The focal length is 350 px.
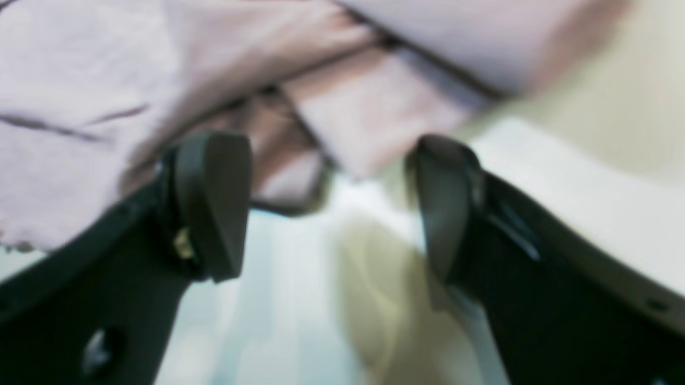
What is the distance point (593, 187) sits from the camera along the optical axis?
100 mm

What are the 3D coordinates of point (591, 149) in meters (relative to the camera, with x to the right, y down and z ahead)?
(0.071, -0.012, 0.102)

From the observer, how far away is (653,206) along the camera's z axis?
94mm

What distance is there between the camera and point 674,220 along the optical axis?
0.092 meters

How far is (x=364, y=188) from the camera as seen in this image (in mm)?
126

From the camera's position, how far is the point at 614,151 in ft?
0.328

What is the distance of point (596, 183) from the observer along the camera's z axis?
100mm

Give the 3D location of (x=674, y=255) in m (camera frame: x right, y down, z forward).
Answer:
(0.084, 0.016, 0.091)

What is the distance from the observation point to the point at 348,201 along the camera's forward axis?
12.7cm

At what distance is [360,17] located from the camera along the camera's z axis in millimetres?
118

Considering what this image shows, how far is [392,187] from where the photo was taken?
0.123 metres

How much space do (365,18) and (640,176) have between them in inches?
3.67

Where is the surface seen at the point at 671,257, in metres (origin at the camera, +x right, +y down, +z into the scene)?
(0.083, 0.016, 0.091)
